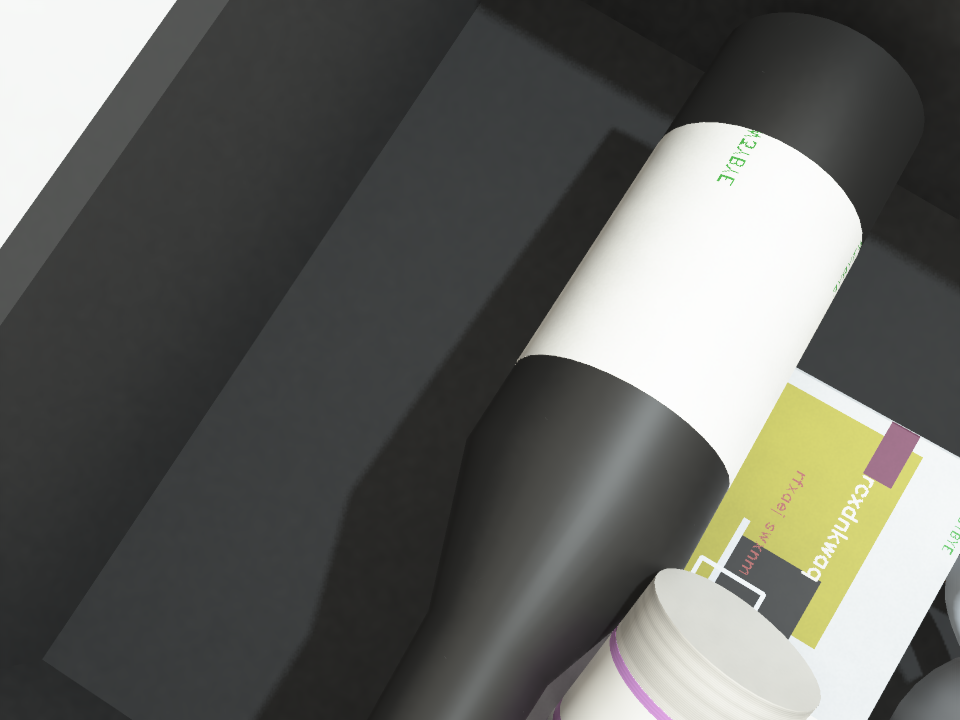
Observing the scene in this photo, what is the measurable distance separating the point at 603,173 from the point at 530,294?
4.9cm

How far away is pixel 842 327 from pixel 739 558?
113 mm

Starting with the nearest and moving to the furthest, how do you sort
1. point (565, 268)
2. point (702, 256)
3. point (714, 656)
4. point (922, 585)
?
point (714, 656)
point (702, 256)
point (922, 585)
point (565, 268)

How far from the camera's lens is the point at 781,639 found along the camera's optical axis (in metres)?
0.28

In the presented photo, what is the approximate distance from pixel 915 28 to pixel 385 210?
17.5cm

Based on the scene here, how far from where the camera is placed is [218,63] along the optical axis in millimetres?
257

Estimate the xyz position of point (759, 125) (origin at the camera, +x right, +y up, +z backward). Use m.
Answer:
(0.069, 0.058, -0.299)

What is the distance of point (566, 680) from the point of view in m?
0.32

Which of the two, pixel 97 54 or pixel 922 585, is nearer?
pixel 922 585

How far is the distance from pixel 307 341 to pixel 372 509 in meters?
0.06

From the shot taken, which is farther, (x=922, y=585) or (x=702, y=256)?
(x=922, y=585)

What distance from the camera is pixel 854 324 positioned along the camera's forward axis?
40.4 cm

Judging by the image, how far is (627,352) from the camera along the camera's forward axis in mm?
274

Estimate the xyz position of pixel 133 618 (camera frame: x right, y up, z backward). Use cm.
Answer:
(-11.1, -8.3, -38.8)

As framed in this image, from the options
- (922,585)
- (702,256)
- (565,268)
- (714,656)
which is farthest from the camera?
(565,268)

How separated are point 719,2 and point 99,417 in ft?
0.72

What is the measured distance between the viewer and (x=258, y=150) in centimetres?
30.7

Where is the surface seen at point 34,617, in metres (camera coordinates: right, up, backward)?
(-0.130, -0.075, -0.355)

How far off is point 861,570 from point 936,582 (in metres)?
0.02

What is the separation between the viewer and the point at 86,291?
261 mm

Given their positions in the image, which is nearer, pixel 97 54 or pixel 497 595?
pixel 497 595

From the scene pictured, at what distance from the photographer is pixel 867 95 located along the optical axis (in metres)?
0.30

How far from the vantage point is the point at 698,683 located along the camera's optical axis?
246 millimetres
